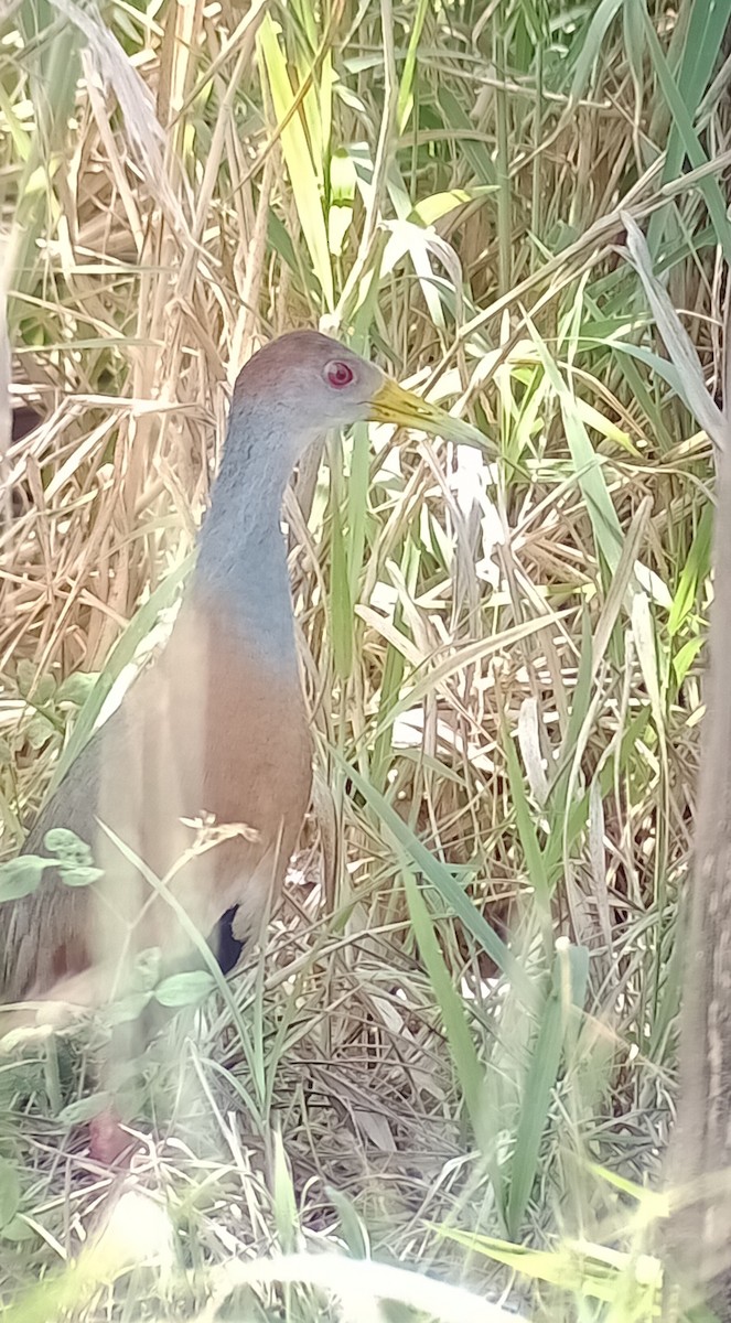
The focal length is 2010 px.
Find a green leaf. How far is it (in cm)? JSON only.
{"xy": [297, 157], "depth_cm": 90.8}
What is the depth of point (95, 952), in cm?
89.8
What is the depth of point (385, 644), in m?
0.942
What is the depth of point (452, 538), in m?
0.941
